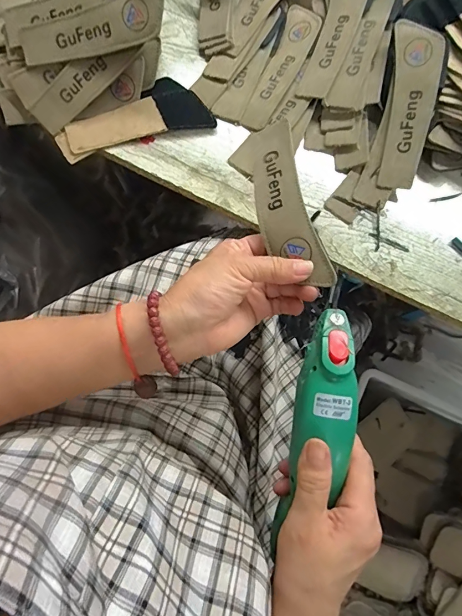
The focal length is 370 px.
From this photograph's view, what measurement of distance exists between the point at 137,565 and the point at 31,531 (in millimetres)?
73

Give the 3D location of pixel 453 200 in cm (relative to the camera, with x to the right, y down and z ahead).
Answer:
(24.2, -11.7, 40.8)

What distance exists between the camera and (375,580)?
2.252 feet

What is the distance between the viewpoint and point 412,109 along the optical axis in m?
0.380

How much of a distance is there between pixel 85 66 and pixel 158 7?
3.64 inches

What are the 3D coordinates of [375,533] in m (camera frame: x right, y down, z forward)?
(0.092, 0.144, 0.239)

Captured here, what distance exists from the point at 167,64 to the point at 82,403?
0.381m

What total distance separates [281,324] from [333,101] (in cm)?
24.6

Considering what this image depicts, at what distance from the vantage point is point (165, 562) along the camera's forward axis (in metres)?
0.208

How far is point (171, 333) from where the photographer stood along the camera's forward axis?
270mm

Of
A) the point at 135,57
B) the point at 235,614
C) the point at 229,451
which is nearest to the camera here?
the point at 235,614

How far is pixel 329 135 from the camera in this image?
0.412 meters

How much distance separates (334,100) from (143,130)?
0.208 meters

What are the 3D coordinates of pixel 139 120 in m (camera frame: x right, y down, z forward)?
(-0.099, -0.204, 0.406)

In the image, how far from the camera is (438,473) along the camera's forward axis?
75.4 centimetres

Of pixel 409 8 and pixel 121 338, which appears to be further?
pixel 409 8

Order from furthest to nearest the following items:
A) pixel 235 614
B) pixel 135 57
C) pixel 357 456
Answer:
pixel 135 57
pixel 357 456
pixel 235 614

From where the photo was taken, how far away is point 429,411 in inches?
29.55

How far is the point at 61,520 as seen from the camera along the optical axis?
6.54 inches

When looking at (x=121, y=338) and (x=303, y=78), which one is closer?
(x=121, y=338)

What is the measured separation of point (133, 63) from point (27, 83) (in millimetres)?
111

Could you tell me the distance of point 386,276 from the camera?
39.0 centimetres

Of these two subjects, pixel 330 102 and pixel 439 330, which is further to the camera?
pixel 439 330
